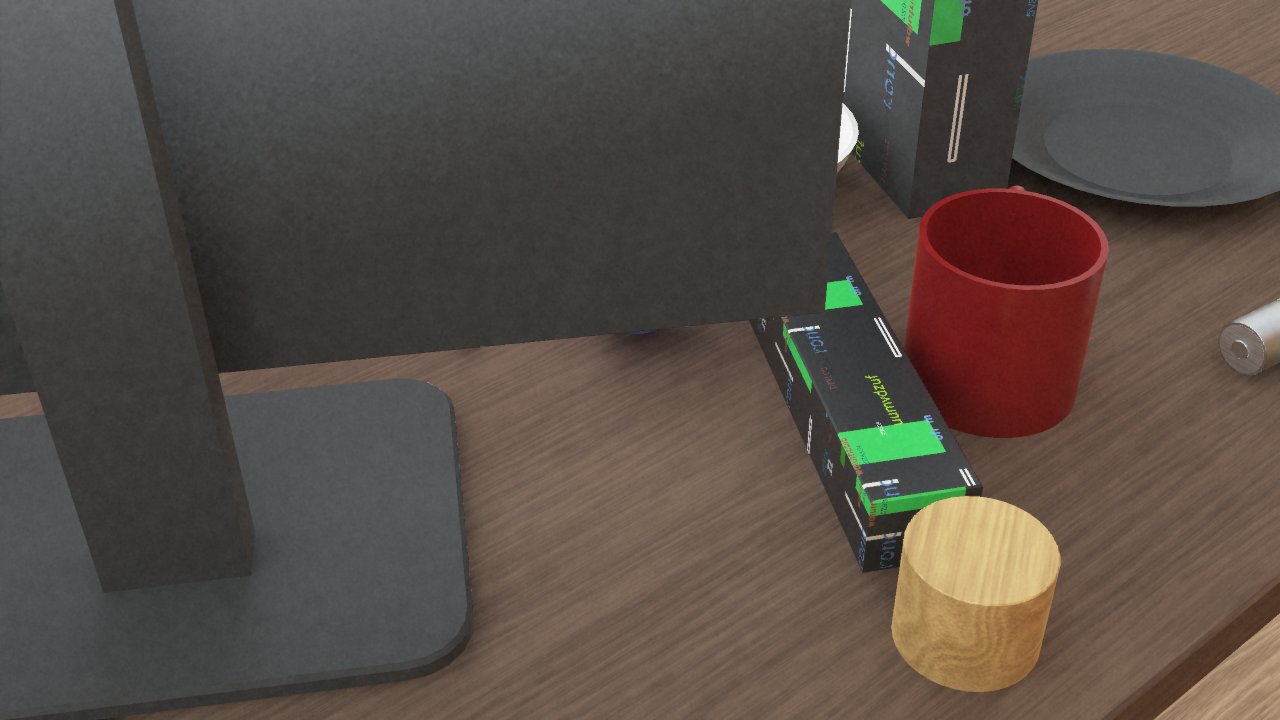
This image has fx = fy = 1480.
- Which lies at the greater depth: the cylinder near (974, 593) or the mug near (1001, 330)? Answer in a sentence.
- Between the cylinder near (974, 593) and the mug near (1001, 330), the one lying at greater depth is the mug.
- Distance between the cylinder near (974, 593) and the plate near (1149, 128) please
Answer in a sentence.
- In the real scene, the cylinder near (974, 593) and the plate near (1149, 128) are separated by 44.0 centimetres, point to point.
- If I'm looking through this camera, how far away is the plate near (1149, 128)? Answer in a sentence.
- From the look of it, the plate near (1149, 128) is 84.9 centimetres from the camera.
